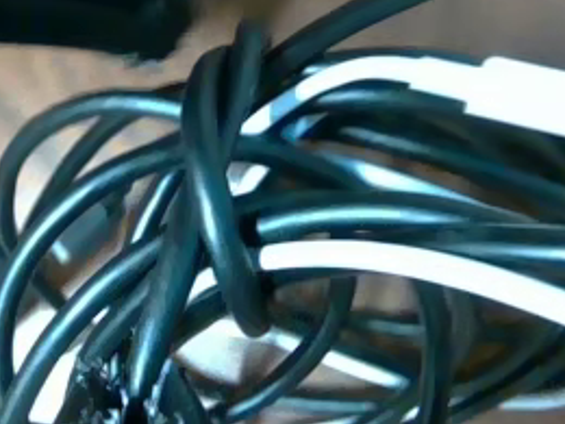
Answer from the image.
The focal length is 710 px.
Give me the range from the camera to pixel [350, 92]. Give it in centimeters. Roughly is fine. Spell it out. Thirteen centimetres.
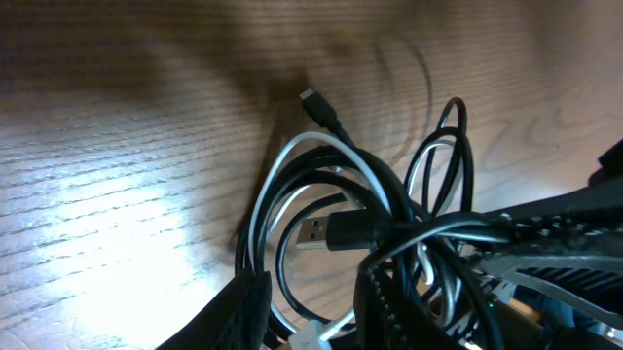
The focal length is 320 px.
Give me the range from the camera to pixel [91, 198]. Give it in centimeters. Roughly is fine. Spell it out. Twelve centimetres.
